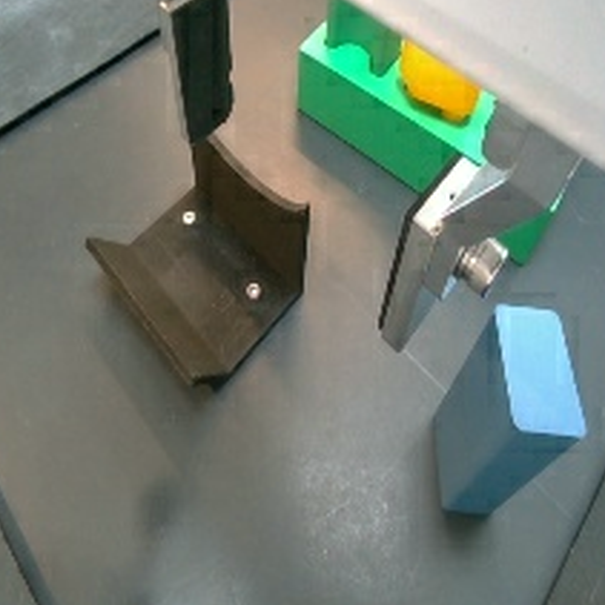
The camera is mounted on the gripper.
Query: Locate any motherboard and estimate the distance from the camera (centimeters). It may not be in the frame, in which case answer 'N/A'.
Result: N/A
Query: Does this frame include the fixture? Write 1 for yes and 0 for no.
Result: 1
